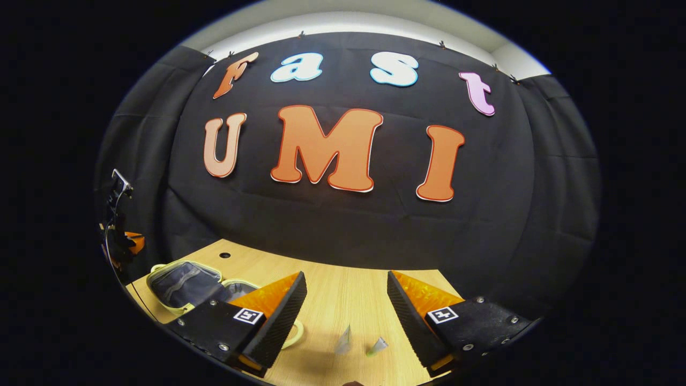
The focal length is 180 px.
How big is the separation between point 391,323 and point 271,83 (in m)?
1.024

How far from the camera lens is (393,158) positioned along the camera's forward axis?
510 mm

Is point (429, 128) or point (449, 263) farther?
point (449, 263)

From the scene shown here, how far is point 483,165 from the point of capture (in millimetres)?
469

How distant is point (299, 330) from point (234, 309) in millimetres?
399

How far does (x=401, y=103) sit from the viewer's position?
1.473 feet

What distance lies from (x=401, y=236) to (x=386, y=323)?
344 mm

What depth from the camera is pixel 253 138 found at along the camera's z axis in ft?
1.786

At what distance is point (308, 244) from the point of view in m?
0.656

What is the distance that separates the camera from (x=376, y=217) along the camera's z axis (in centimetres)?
58.0

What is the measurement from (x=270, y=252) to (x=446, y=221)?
724 mm

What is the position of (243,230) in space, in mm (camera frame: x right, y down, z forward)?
(-424, 106, 686)

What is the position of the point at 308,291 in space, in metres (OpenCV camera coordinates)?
(-0.106, 0.311, 0.527)

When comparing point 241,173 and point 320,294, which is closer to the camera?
point 320,294

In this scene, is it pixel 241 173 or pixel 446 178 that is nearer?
pixel 446 178

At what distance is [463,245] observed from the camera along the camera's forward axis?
0.584 meters

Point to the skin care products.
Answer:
(344, 344)

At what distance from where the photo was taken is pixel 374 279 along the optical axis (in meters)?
0.637
